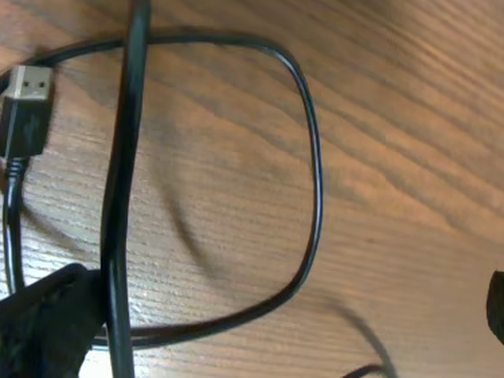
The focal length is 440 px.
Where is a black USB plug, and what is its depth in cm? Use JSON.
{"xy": [26, 109], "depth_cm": 15.9}
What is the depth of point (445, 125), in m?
0.243
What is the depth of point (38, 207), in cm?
16.6
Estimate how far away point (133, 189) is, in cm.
17.9
